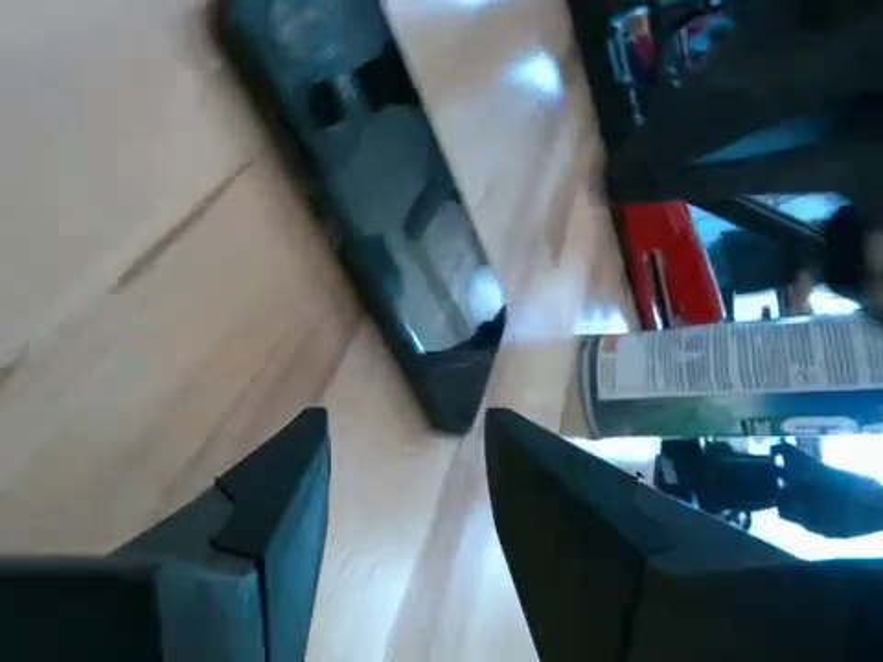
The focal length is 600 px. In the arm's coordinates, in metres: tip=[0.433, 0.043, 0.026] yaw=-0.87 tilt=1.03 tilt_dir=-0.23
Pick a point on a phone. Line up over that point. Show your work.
Phone: pixel (372, 203)
Going straight down, the gripper lands at: (284, 442)
Error right in the image ≈ 0.029 m
Error up in the image ≈ 0.063 m
Image right, in the arm's axes = (cos(yaw), sin(yaw)) = (cos(-0.87), sin(-0.87)) = (0.645, -0.764)
Image up, in the arm's axes = (-sin(yaw), cos(yaw)) = (0.764, 0.645)
Move = error right · image right + error up · image up = 0.029 · (0.645, -0.764) + 0.063 · (0.764, 0.645) = (0.067, 0.018) m
Target = tip + move = (0.433, 0.043) + (0.067, 0.018) = (0.500, 0.061) m
Length of the move = √(0.067² + 0.018²) = 0.069 m
Lined up before moving (within 0.02 m)? 0.069 ≥ 0.02, so no
